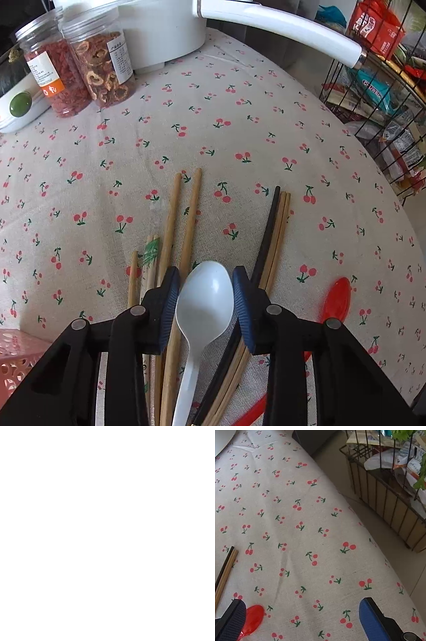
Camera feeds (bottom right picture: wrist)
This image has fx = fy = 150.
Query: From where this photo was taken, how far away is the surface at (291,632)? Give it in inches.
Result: 6.9 inches
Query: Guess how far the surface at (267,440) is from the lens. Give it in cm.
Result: 32.0 centimetres
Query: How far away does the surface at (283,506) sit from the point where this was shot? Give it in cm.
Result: 24.5 centimetres
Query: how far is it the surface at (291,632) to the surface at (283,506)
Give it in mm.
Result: 164 millimetres
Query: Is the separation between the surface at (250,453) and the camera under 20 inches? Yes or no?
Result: Yes
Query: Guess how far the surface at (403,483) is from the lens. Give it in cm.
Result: 32.6 centimetres
